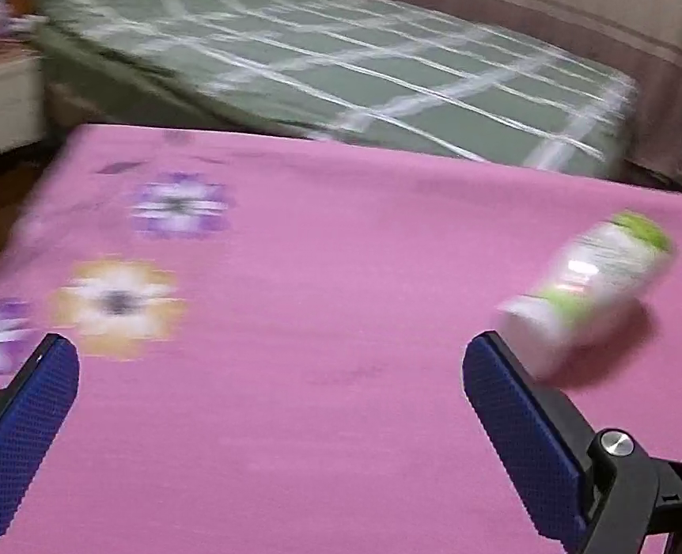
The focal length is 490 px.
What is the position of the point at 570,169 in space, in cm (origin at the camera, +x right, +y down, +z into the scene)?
(44.3, -18.6, 83.8)

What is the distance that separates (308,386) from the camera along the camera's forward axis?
21.6 cm

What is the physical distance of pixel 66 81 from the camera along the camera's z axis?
132.4 centimetres

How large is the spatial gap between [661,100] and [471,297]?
2859 mm

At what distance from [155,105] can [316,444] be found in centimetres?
110.8

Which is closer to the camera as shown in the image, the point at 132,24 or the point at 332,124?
the point at 332,124

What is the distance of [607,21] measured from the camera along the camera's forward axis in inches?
89.46

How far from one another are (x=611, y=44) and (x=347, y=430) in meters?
2.983

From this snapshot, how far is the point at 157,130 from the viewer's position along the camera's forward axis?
1.126 feet

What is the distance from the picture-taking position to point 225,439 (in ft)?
0.619

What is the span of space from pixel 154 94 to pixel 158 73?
0.196ft

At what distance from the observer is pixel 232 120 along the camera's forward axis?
0.957 m

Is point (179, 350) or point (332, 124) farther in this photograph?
point (332, 124)

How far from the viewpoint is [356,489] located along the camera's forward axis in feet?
0.596

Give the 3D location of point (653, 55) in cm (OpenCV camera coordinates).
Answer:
(186.9, -115.7, 217.6)

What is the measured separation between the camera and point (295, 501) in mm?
173

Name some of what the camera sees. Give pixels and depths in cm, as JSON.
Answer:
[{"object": "green label", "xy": [590, 287], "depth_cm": 23.4}, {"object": "green checked cover", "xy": [333, 58], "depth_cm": 127.4}]

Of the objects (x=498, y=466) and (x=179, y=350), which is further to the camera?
(x=179, y=350)
